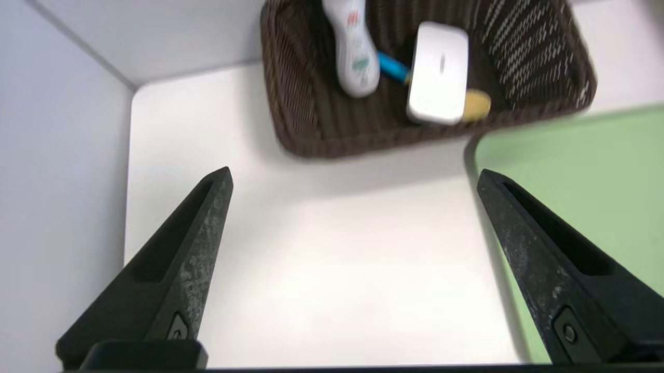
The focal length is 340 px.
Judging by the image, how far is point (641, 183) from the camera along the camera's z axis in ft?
1.182

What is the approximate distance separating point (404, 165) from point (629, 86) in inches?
11.30

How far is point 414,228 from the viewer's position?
0.375 m

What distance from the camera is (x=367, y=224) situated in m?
0.382

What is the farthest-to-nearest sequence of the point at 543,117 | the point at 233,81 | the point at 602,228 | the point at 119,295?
the point at 233,81 > the point at 602,228 > the point at 543,117 > the point at 119,295

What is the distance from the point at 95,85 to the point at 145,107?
71 millimetres

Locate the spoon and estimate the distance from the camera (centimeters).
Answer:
(476,105), 38.5 centimeters

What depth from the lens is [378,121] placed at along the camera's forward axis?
1.333ft

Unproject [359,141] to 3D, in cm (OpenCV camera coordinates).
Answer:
(2.6, -4.4, 30.7)

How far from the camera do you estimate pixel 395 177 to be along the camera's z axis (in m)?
0.395

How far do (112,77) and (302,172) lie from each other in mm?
283

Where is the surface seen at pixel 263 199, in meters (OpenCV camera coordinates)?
(-0.082, 0.013, 0.406)

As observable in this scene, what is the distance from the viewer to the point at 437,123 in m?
0.379

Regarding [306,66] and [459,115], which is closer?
[459,115]

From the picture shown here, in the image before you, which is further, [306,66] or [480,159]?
[306,66]

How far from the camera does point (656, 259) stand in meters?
0.336

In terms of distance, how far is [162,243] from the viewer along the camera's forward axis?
0.084m

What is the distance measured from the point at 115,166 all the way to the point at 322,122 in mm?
273
